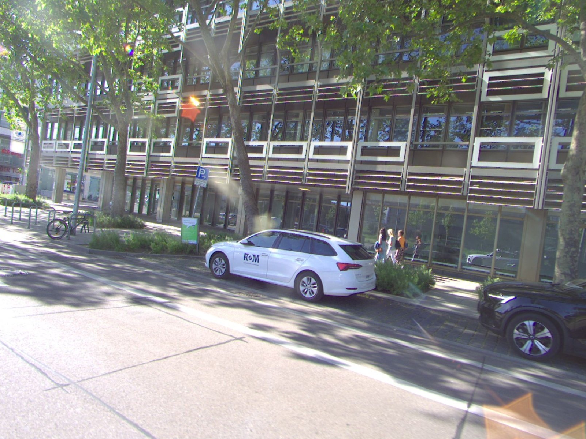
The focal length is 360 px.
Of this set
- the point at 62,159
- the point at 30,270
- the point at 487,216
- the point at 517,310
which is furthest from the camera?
the point at 62,159

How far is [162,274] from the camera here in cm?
905

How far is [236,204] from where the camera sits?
27079 mm

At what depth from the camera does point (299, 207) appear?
89.6ft

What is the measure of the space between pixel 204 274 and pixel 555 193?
1217cm

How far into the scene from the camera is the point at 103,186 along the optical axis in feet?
98.6

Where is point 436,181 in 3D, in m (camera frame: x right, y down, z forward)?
(6.29, -1.60, 15.72)

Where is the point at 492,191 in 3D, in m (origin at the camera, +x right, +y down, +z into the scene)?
(8.14, -1.08, 14.50)

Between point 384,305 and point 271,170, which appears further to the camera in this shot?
point 271,170

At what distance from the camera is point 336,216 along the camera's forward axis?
21.6 metres

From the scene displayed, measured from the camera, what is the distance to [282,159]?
20.2 meters

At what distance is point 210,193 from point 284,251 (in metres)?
20.2

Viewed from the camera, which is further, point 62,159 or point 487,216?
point 62,159

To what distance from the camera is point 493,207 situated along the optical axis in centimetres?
1510

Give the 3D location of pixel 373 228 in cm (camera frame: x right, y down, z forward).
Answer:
(439, 48, 1961)

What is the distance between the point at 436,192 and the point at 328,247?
866cm

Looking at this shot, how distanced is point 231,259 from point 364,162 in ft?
34.5

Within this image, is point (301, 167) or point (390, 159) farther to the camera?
point (301, 167)

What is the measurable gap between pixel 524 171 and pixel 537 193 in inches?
46.6

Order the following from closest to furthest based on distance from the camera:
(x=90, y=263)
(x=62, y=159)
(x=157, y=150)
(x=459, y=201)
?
(x=90, y=263), (x=459, y=201), (x=157, y=150), (x=62, y=159)

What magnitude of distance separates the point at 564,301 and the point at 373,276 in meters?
3.81

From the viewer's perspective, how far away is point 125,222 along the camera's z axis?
1904 centimetres

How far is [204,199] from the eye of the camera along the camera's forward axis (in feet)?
90.8
